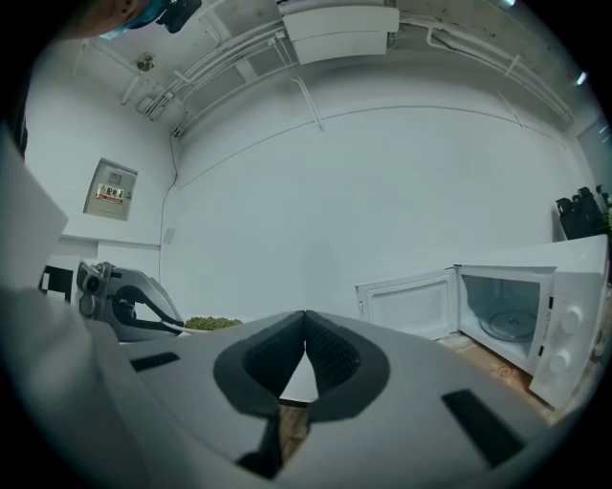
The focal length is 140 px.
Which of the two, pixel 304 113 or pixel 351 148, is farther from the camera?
pixel 304 113

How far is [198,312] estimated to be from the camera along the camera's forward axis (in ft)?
3.337

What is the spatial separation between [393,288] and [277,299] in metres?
0.661

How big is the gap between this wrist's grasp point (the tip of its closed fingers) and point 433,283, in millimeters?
500

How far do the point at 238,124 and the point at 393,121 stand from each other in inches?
54.37

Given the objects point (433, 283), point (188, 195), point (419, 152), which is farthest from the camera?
point (188, 195)

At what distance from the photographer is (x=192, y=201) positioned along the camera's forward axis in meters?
1.171

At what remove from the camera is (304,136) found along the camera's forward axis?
3.021ft

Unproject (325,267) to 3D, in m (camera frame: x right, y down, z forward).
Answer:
(0.115, 0.144, 0.798)

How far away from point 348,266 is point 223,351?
77.6 cm

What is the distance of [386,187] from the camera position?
29.58 inches

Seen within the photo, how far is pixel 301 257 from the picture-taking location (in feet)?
2.747

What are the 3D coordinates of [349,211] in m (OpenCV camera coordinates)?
(0.253, -0.176, 0.795)

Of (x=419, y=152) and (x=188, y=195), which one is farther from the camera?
(x=188, y=195)

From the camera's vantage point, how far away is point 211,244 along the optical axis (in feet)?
3.388

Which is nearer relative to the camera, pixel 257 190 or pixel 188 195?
pixel 257 190

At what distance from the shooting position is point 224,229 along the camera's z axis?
1.011 m

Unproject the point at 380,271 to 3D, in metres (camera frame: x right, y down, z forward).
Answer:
(0.406, 0.159, 0.724)

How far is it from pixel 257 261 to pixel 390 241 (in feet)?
2.649

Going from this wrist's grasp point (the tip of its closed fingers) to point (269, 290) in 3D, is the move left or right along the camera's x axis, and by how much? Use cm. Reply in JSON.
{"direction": "left", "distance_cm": 21.9}

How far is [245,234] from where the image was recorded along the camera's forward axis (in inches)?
37.54

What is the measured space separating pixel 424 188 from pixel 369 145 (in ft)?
1.437

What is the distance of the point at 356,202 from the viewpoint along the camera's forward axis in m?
0.789

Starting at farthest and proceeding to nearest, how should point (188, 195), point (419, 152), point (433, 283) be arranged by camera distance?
point (188, 195) → point (419, 152) → point (433, 283)

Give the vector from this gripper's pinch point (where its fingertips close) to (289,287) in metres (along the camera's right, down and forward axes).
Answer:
(-0.088, 0.220, 0.732)

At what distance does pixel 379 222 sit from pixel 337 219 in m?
0.237

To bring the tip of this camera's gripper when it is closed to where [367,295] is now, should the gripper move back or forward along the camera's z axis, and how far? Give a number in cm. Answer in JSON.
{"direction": "forward", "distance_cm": 33.6}
